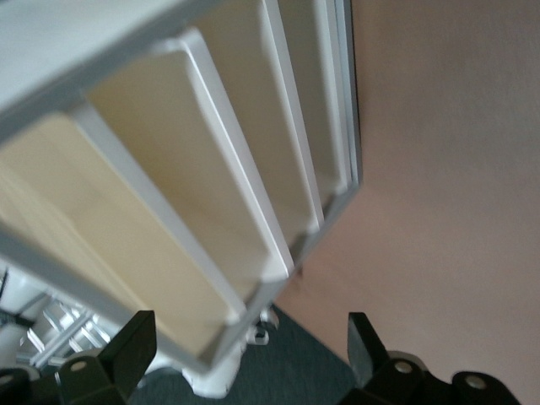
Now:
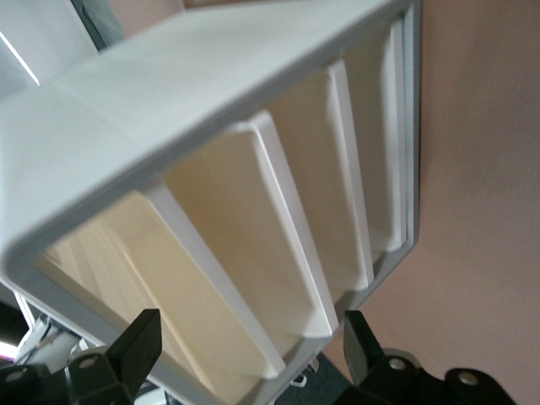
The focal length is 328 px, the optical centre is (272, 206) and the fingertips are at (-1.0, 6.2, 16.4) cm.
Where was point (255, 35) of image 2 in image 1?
out of view
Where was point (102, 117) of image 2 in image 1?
[11, 46]
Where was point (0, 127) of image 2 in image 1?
out of view
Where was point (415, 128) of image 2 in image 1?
[350, 68]
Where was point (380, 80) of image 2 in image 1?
[313, 13]
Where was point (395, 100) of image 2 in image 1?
[328, 35]
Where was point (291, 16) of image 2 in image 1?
out of view
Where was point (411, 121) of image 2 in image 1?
[346, 59]
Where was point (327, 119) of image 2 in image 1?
[263, 49]
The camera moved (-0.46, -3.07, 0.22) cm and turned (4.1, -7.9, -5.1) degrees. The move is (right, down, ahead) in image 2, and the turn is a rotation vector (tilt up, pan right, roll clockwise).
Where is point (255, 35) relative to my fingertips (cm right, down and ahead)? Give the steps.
Same point in image 1: out of view, so can't triangulate
Estimated depth: about 23.9 cm
Right of the camera = (x - centre x) * depth / focal length = (255 - 272) * 23.9 / 328 = -1.2 cm
Down from the camera = (y - centre y) * depth / focal length = (35 - 206) * 23.9 / 328 = -12.5 cm
From the fingertips = (right, down, depth) - fingertips = (-1.2, -12.5, 23.9) - (-1.0, 6.2, 16.4) = (-0.2, -18.7, 7.5) cm
Is that point where the fingertips would close? no
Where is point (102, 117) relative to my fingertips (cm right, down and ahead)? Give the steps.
Same point in image 1: (11, 46)
Lens distortion: small
Without the rotation = (11, 46) rotated by (-4.1, 7.9, 5.1) degrees = (96, 69)
Parallax in y = 69 - 117 = -48 px
Pixels from centre = 69 - 206 = -137 px
Depth = (focal length * move down - pixels from centre * move ahead) / parallax = (328 * (-3.07) - (-137) * 0.22) / (-48) = (-1006.96 - (-30.14)) / (-48) = -976.82 / (-48) = 20.4 cm
Right of the camera = (x - centre x) * depth / focal length = (102 - 272) * 20.4 / 328 = -10.6 cm
Down from the camera = (y - centre y) * depth / focal length = (117 - 206) * 20.4 / 328 = -5.5 cm
From the fingertips = (right, down, depth) - fingertips = (-10.6, -5.5, 20.4) - (-1.0, 6.2, 16.4) = (-9.6, -11.7, 4.0) cm
Is that point where the fingertips would close? no
